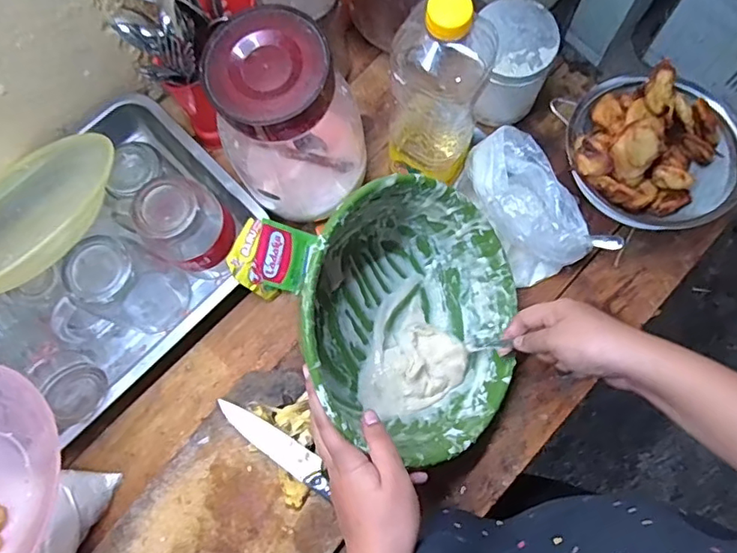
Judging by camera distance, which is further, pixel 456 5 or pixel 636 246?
pixel 636 246

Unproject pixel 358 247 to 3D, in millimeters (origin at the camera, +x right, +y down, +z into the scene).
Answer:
(-9, -27, 524)

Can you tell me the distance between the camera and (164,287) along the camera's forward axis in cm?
59.9

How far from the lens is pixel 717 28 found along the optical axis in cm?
126.0

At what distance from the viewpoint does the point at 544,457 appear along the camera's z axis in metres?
1.225

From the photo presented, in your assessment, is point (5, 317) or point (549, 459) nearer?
point (5, 317)

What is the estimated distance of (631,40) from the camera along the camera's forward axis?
4.724 ft

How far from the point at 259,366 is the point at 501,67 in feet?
1.268

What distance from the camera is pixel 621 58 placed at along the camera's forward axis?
1.462 m

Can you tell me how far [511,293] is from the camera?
1.763 ft

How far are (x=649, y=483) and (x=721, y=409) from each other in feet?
3.199

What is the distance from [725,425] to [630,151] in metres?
0.276

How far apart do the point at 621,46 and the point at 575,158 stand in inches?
45.15

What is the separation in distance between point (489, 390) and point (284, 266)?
242 mm

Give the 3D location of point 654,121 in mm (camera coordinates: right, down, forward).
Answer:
(274, -148, 519)

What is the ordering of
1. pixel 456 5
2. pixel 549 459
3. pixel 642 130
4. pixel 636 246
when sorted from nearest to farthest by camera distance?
1. pixel 456 5
2. pixel 642 130
3. pixel 636 246
4. pixel 549 459

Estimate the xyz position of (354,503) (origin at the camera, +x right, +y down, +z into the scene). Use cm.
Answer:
(-1.0, 16.6, 39.4)

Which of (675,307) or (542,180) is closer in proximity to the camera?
(542,180)

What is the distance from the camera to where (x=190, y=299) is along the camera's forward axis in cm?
60.5

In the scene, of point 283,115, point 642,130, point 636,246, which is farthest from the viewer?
point 636,246

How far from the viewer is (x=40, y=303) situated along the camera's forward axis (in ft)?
1.754

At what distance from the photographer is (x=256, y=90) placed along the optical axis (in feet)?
1.427

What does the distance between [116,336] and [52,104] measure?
0.248 meters
